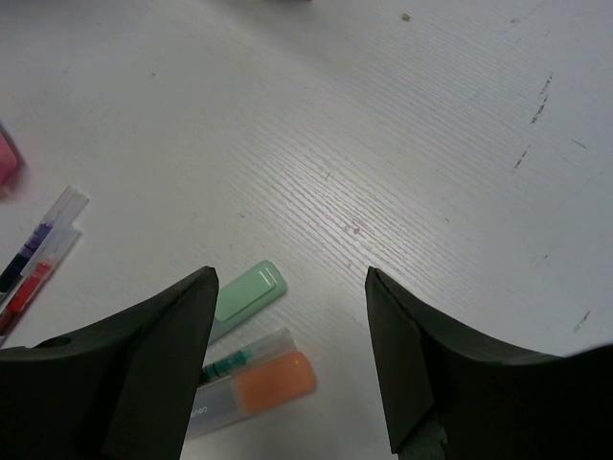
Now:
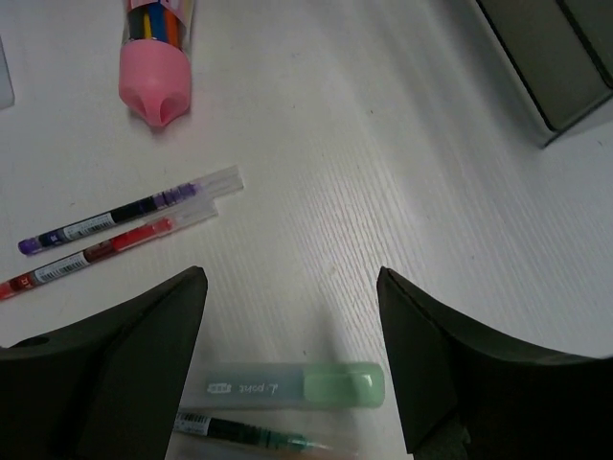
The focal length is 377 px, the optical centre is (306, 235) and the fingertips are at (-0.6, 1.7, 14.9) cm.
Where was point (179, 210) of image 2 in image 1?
[46, 248]
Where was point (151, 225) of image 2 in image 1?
[32, 275]
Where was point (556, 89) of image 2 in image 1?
out of view
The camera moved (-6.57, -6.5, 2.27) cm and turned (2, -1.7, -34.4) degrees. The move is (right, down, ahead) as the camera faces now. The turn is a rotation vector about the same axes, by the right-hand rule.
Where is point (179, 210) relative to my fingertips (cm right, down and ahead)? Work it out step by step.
In image 1: (46, 248)
Lens distortion: small
Corrected for the turn = (46, 248) rotated by (-2, 1.7, 34.4) degrees = (96, 118)
Disparity in y = 118 − 210 = -92 px
Pixels from centre = 118 − 235 = -117 px
Depth = (focal length × move down − pixels from centre × move ahead) / disparity = (377 × (-6.5) − (-117) × 2.27) / (-92) = (-2450.5 − (-265.59)) / (-92) = -2184.91 / (-92) = 23.7 cm
Right of the camera = (x − centre x) × depth / focal length = (179 − 306) × 23.7 / 377 = -8.0 cm
Down from the camera = (y − centre y) × depth / focal length = (210 − 235) × 23.7 / 377 = -1.6 cm
Offset = (right, down, depth) − fingertips = (-8.0, -1.6, 23.7) − (-0.6, 1.7, 14.9) = (-7.4, -3.3, 8.8) cm
Between the fingers? no
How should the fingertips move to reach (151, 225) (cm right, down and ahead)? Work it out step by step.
In image 1: (32, 275)
Lens distortion: small
Corrected for the turn = (32, 275) rotated by (-2, 1.7, 34.4) degrees = (70, 132)
Disparity in y = 132 − 225 = -93 px
Pixels from centre = 132 − 235 = -103 px
Depth = (focal length × move down − pixels from centre × move ahead) / disparity = (377 × (-6.5) − (-103) × 2.27) / (-93) = (-2450.5 − (-233.81)) / (-93) = -2216.69 / (-93) = 23.8 cm
Right of the camera = (x − centre x) × depth / focal length = (151 − 306) × 23.8 / 377 = -9.8 cm
Down from the camera = (y − centre y) × depth / focal length = (225 − 235) × 23.8 / 377 = -0.6 cm
Offset = (right, down, depth) − fingertips = (-9.8, -0.6, 23.8) − (-0.6, 1.7, 14.9) = (-9.2, -2.3, 8.9) cm
Between the fingers? no
